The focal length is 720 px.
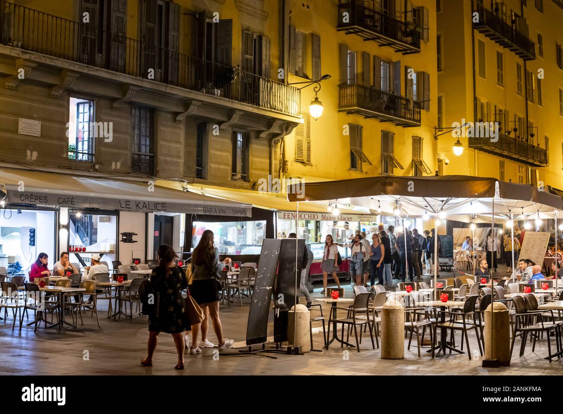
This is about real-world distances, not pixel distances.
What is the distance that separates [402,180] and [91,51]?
11.1m

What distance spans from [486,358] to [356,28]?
20.3 metres

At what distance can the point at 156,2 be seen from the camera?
70.1 ft

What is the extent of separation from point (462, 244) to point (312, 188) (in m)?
21.0

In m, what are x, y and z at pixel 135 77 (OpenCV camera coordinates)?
(-3.96, -3.51, 19.45)

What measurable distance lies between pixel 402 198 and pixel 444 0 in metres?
26.6

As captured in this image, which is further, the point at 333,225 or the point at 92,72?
the point at 333,225

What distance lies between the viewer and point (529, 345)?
12.8 metres

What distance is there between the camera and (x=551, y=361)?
431 inches

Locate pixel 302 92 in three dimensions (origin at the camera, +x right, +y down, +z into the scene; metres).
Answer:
(0.77, -4.18, 26.27)

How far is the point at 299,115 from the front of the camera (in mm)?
25531

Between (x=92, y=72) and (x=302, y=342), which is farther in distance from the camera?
(x=92, y=72)

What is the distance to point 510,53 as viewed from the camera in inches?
1690

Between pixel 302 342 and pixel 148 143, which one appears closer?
pixel 302 342

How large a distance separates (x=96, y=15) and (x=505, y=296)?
12.9 meters

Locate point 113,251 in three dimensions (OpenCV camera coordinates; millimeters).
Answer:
(-5131, 1371, 21938)

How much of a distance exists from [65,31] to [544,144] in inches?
1482

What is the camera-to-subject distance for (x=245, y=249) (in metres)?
24.1

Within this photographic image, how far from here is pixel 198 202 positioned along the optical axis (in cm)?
1761

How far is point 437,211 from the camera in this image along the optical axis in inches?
564

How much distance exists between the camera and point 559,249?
2722 cm
